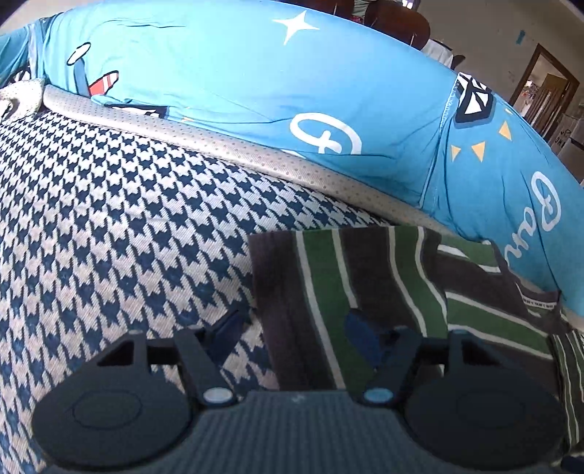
**Question:** Which one is more distant from the lens: the houndstooth blue-and-white cover located at (x=120, y=226) or the point at (x=219, y=159)?
**Answer:** point at (x=219, y=159)

**Question:** Which of the point at (x=477, y=390) and the point at (x=185, y=67) is at the front, depth-wise?
**Answer:** point at (x=477, y=390)

**Question:** If I'm looking through this camera, how far away is the point at (x=76, y=363) in centimetres? Round it. Number only.
**Answer:** 12

**Question:** Determine whether the point at (x=447, y=398) is positioned farther from the camera than the large bright blue printed cushion located at (x=256, y=84). (yes/no)
**Answer:** No

**Question:** Depth to the point at (x=122, y=248), please. (Unit: centimetres) Round it. Number only.
**Answer:** 17

**Question:** Give me the range from the camera to the point at (x=517, y=253). (Unit: centimetres) Round it. Number only.
**Answer:** 29

**Question:** how far is the point at (x=219, y=159) from the large bright blue printed cushion located at (x=256, y=84) in real life
(Unit: centimetres) Round it. Number only.
**Answer:** 9

